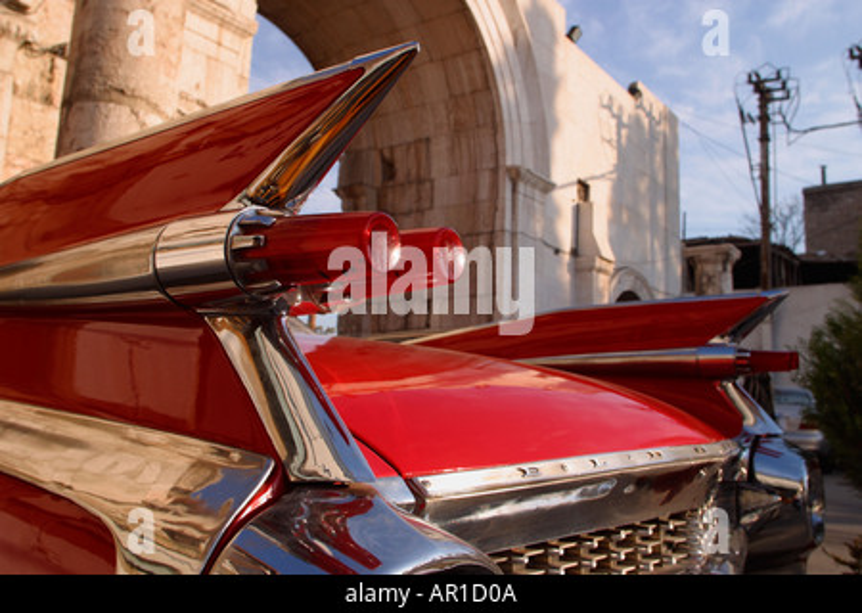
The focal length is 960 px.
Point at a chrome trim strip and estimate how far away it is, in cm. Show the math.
Location: (571, 495)
Edge pixels: (422, 514), (732, 472)
Size in pixels = sqrt((732 - 422)^2 + (514 - 472)^2) = 313 px
Actual size ≈ 71.9 cm
Distance = focal length * actual size / size in pixels = 960 * 71.9 / 313 = 220.5 cm
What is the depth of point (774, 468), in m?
3.070
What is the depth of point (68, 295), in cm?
189.4
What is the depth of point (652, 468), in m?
2.437
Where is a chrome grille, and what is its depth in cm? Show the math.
Location: (612, 550)
Edge pixels: (499, 564), (694, 541)
Size in pixels = sqrt((694 - 499)^2 + (564 - 541)^2) = 196 px
Actual size ≈ 50.1 cm
Distance = focal length * actual size / size in pixels = 960 * 50.1 / 196 = 245.4 cm
